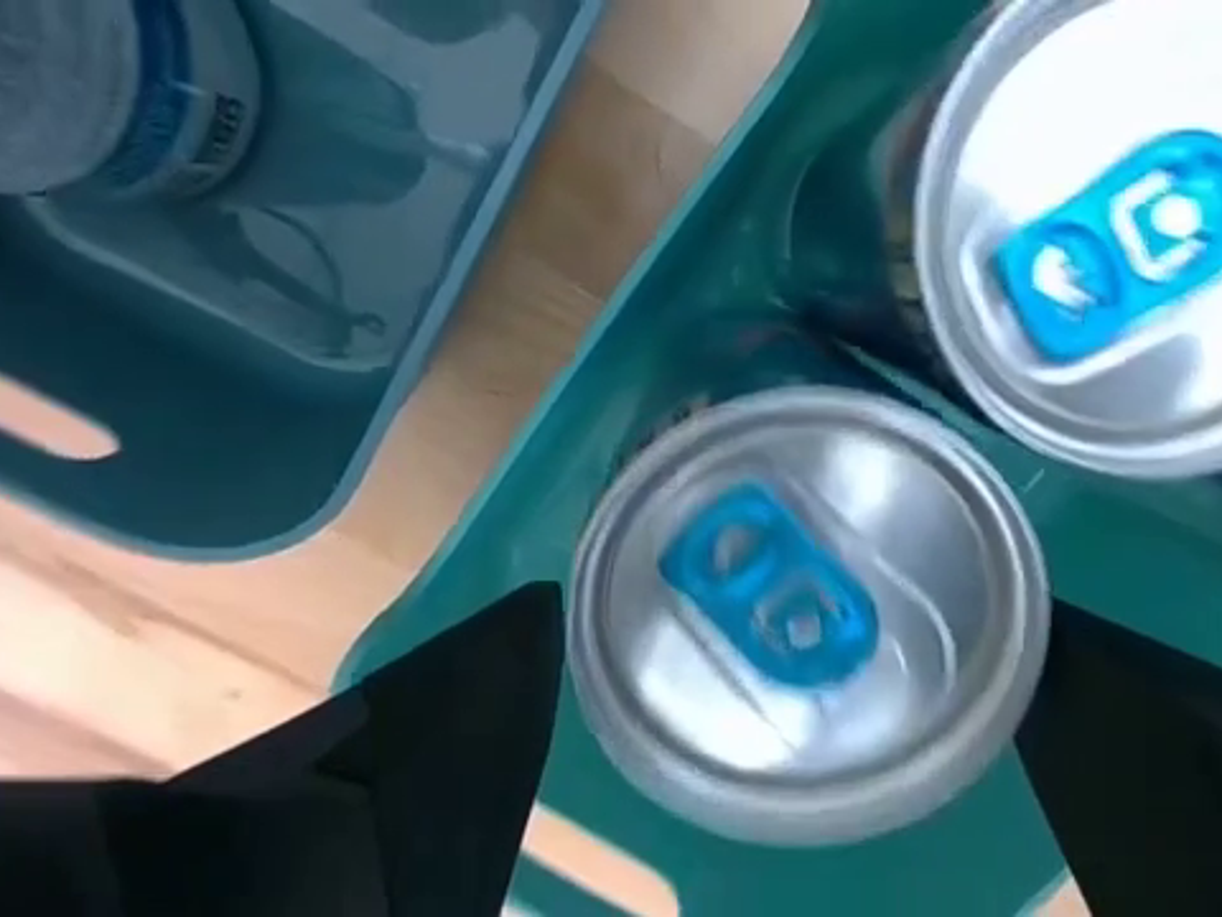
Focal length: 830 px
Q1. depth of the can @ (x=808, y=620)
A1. I'd estimate 9.1 cm.

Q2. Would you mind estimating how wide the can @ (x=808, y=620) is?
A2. 5.2 cm wide.

